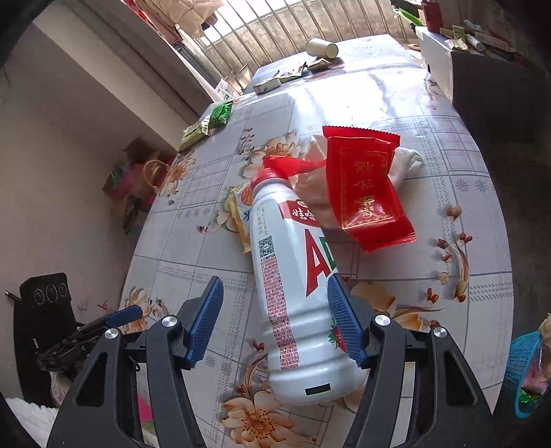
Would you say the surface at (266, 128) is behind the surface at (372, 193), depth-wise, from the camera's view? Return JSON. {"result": true}
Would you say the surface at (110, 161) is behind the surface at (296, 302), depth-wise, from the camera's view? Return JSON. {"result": true}
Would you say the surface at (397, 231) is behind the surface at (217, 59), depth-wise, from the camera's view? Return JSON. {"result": false}
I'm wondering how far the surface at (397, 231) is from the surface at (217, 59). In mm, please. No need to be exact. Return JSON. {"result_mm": 2447}
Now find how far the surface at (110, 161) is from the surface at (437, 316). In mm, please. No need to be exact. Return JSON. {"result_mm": 1757}
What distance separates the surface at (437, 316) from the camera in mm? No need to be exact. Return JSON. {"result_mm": 110}
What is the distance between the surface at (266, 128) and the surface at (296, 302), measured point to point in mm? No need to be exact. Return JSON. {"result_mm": 285}
